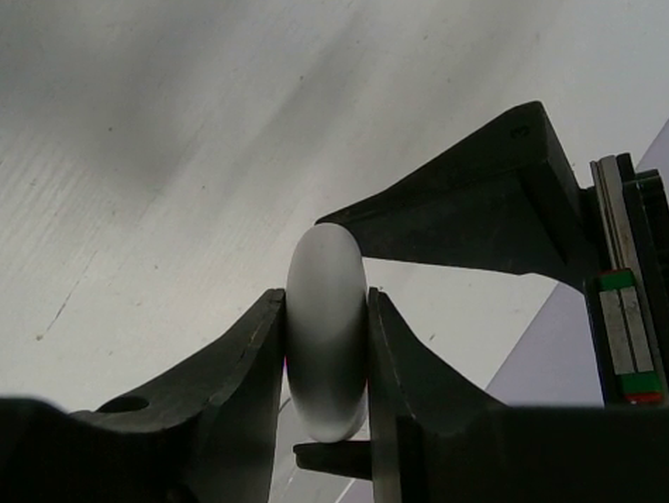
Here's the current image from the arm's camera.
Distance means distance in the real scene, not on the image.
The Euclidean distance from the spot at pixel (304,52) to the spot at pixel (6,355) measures 17 centimeters.
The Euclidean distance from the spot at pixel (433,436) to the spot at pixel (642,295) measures 10 centimeters.
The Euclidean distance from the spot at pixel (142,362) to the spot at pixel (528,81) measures 30 centimeters.
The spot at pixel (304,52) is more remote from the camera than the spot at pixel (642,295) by 12 centimeters.
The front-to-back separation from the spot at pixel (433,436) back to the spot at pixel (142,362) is 22 centimeters.
